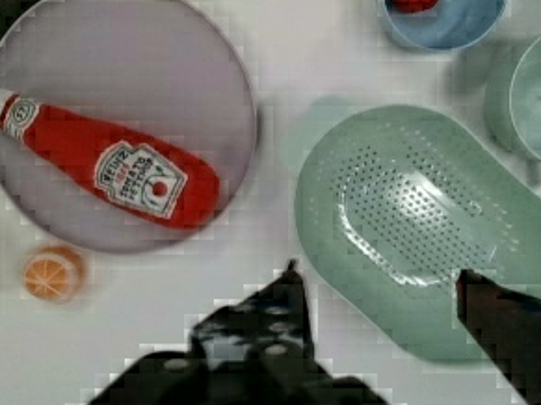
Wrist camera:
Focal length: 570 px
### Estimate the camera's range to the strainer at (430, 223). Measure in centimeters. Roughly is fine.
53

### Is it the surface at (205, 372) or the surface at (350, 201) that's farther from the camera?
surface at (350, 201)

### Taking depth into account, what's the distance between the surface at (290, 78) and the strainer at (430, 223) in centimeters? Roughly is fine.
20

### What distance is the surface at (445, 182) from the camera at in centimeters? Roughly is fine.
52

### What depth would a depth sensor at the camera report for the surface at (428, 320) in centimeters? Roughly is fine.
52

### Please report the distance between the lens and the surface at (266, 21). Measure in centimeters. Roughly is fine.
57

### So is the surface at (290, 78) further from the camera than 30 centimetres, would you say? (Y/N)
Y

